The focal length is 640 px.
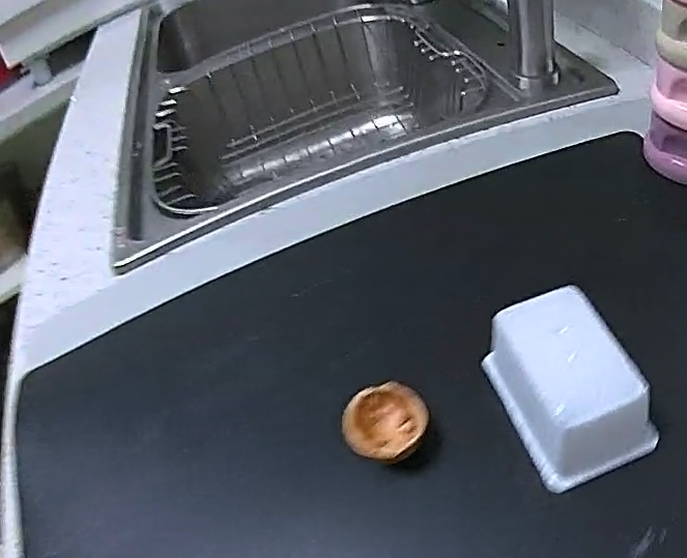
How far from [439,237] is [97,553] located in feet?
0.83

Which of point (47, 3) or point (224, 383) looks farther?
point (47, 3)

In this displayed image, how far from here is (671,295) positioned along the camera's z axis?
296 mm

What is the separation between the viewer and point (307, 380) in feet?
1.05

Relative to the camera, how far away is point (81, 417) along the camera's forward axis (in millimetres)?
349

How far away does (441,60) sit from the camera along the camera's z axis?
1.884 feet

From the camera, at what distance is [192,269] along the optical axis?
16.29 inches

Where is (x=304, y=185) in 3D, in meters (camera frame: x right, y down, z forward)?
(-0.029, -0.065, 0.443)

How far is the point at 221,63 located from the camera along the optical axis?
0.71 m

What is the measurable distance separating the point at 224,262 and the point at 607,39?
0.39m

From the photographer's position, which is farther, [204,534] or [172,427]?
[172,427]

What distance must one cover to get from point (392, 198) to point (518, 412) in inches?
7.30

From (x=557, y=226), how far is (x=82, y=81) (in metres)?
0.72

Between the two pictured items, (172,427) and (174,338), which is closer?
(172,427)

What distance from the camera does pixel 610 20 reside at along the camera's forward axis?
50.4 centimetres

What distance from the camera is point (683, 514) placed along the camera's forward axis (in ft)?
0.71

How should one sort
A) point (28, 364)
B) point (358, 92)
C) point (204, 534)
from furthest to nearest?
1. point (358, 92)
2. point (28, 364)
3. point (204, 534)

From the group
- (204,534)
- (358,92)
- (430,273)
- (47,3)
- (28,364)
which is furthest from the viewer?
(47,3)

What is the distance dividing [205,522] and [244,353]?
0.10 metres

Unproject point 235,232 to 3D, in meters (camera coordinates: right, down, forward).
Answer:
(-0.073, -0.033, 0.427)

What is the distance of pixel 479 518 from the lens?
242mm

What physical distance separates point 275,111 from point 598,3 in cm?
38.6

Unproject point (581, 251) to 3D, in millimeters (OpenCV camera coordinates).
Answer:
(130, -18, 335)
